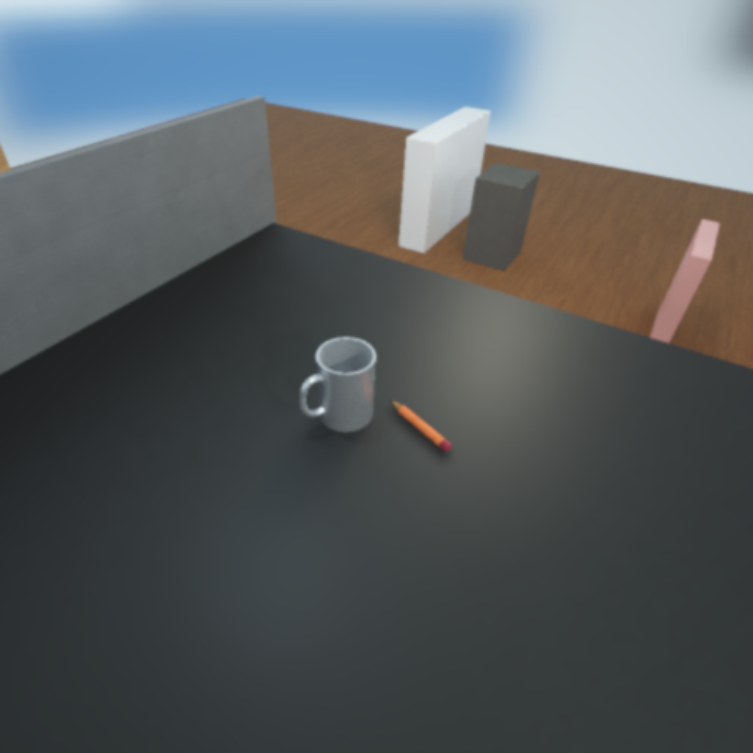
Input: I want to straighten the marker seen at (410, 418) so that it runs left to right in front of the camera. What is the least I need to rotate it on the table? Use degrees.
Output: 50 deg
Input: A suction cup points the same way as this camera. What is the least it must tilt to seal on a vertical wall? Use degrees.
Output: 41 deg
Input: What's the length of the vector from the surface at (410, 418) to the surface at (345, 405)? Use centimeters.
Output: 10.7 centimetres
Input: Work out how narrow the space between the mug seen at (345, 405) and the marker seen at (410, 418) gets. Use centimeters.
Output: 3.0 centimetres
